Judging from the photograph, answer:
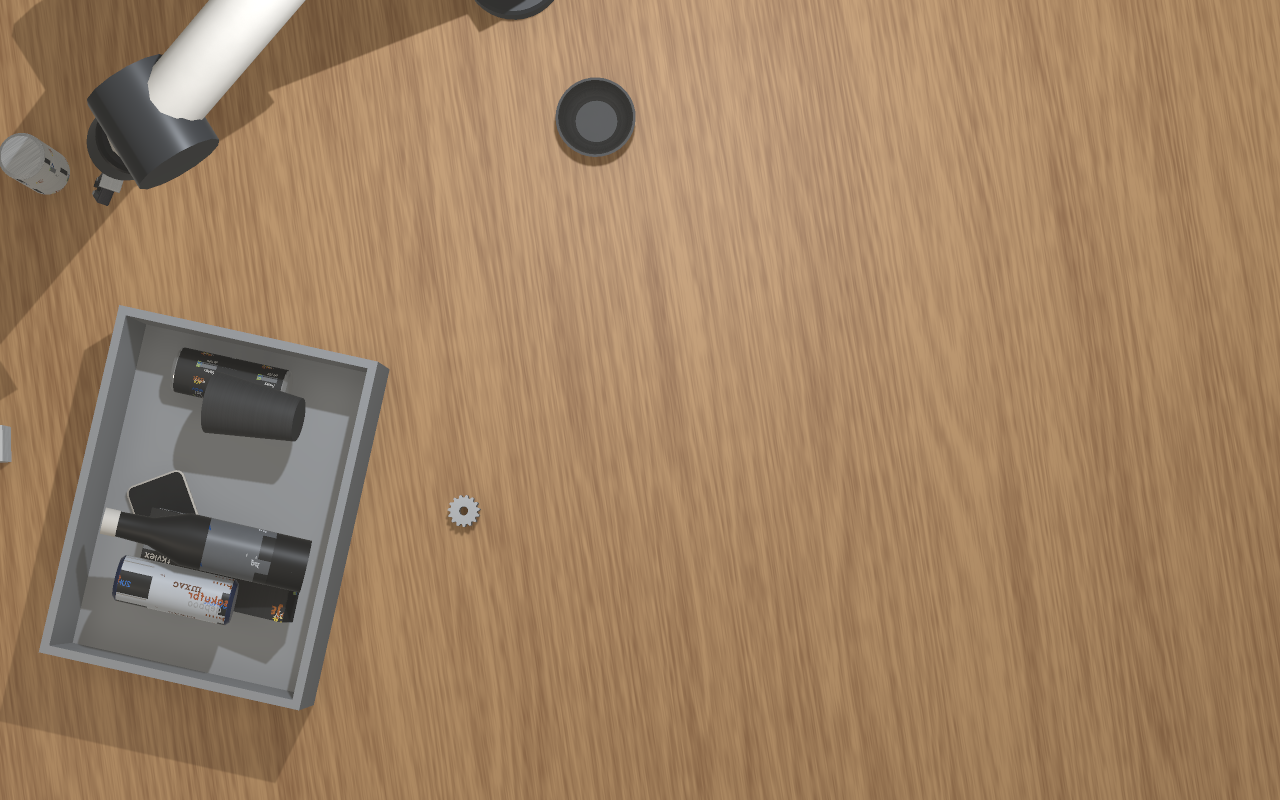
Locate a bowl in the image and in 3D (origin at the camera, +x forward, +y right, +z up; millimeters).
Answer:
[595, 117], at (3220, -52, 331)

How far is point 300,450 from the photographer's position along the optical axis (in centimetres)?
320.4

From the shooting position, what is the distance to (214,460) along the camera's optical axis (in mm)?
3205

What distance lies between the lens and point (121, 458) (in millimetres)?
3207

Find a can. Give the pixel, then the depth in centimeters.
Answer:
(34, 163), 309.8 centimeters

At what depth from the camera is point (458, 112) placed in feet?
10.589

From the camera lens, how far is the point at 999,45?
322.0 centimetres

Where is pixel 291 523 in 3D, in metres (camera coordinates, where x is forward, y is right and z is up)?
(3.199, -0.406, -0.144)

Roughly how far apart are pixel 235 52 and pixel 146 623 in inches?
33.70

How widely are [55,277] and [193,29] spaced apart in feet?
2.299

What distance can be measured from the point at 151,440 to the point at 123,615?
20.6 centimetres

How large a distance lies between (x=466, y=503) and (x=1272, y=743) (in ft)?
3.182

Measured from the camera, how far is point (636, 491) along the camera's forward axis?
125.84 inches

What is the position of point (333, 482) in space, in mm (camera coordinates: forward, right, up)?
(3201, -357, -96)

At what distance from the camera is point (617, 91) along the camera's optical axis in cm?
320.2

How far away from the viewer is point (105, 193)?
2842mm
